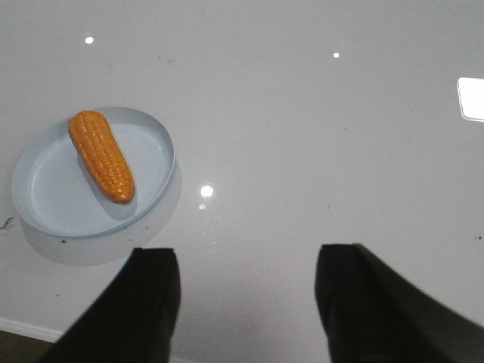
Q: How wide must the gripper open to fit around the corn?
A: roughly 1.6 inches
